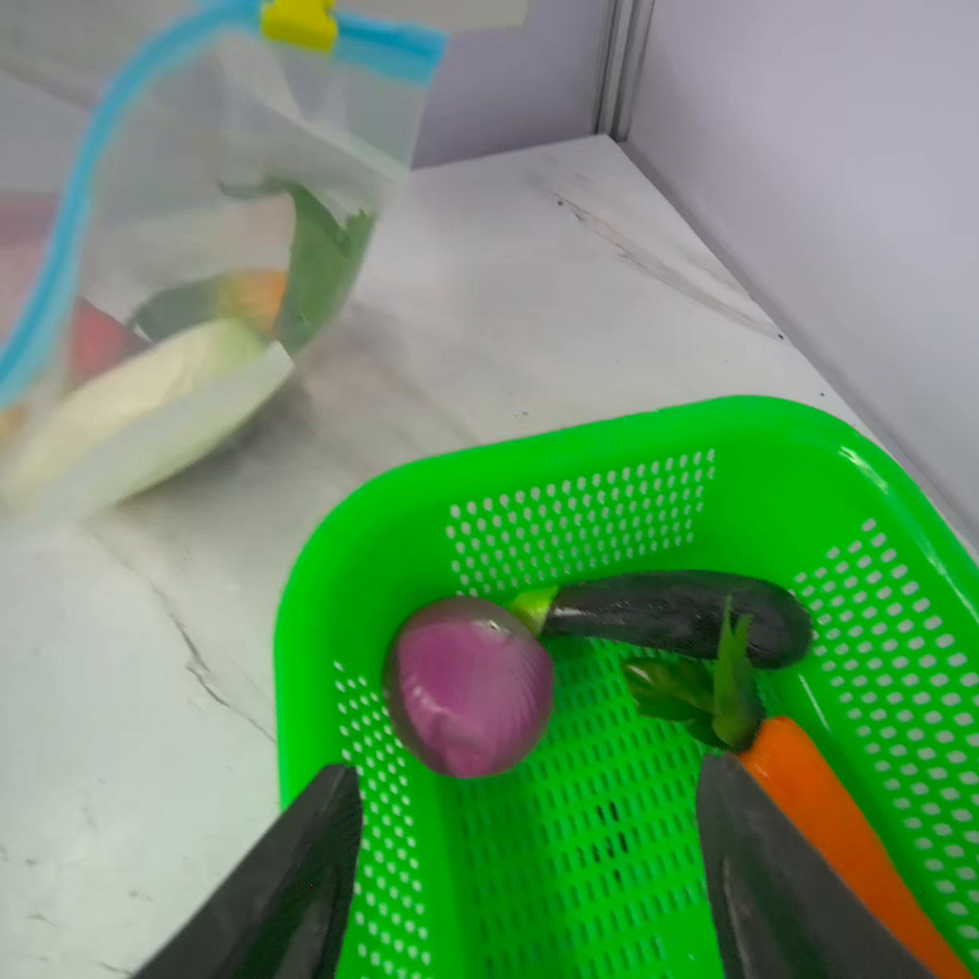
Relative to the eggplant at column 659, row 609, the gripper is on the left.
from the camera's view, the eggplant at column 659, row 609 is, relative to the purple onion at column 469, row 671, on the right.
